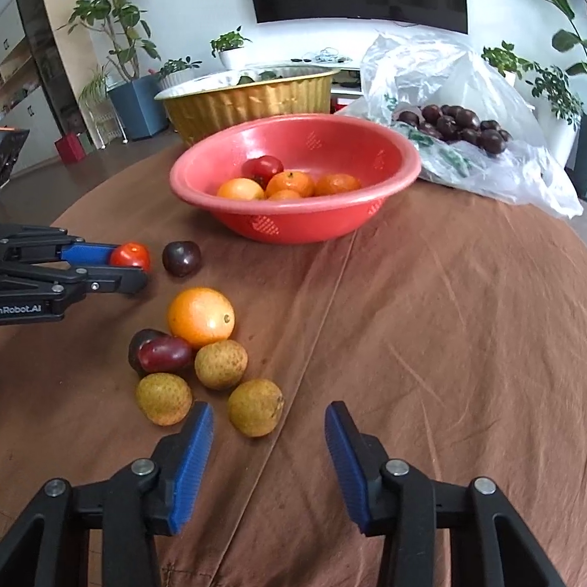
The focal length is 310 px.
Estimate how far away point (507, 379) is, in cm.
13.8
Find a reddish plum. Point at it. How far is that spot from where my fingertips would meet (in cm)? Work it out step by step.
Where the fingertips would meet: pixel (270, 416), depth ≈ 12.9 cm
Reddish plum: pixel (165, 354), depth ≈ 14.7 cm
Forward = object depth - fingertip depth = 14.7 - 12.9 = 1.8 cm
Right of the fingertips ≈ -5.2 cm
Down from the fingertips ≈ -2.5 cm
Total distance = sqrt(forward^2 + right^2 + down^2) = sqrt(1.8^2 + (-5.2)^2 + (-2.5)^2) = 6.0 cm
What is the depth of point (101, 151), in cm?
218.9
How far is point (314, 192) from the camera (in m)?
0.224
